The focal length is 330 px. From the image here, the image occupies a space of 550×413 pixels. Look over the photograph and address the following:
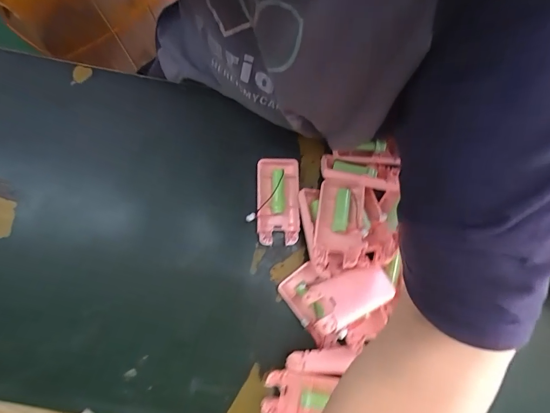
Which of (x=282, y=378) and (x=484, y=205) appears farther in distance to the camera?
(x=282, y=378)

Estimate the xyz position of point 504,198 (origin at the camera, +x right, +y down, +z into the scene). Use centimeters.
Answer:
(11.0, -0.4, 15.9)

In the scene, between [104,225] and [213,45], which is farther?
[104,225]

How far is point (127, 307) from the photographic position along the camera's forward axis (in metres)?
0.35

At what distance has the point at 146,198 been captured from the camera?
39.8cm

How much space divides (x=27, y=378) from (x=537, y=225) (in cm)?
45.1

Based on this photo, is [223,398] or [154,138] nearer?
[223,398]

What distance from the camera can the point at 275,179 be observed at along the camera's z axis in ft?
1.22

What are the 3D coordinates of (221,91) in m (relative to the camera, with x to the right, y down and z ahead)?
(-0.064, -0.137, 0.391)

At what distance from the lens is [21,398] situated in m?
0.33

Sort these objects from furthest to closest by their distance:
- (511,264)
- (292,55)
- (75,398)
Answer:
(75,398) > (292,55) > (511,264)

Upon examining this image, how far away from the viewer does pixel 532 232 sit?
0.523 ft

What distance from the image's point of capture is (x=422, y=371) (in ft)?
0.63

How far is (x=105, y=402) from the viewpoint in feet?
1.08

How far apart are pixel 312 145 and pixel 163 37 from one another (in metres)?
0.25

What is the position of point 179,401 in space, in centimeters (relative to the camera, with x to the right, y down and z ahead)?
(-9.7, 19.8, 33.5)

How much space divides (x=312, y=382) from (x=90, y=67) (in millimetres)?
424

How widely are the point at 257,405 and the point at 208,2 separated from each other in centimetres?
39.0

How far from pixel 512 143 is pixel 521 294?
75mm

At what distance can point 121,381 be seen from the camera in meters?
0.33

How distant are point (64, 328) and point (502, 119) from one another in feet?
1.38

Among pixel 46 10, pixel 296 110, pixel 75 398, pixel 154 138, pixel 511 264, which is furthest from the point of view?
pixel 46 10

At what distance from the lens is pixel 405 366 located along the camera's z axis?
20.0 cm
